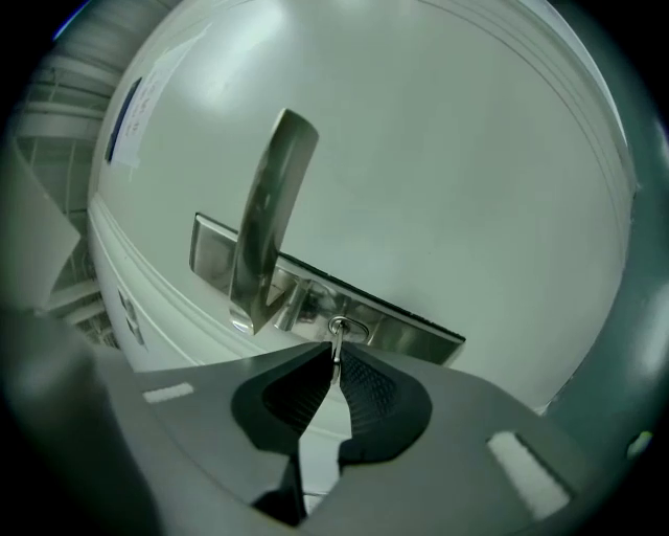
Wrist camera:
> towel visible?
no
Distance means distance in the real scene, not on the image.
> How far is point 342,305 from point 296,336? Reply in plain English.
roughly 64 mm
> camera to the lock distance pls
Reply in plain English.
139 mm or so.
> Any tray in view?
no
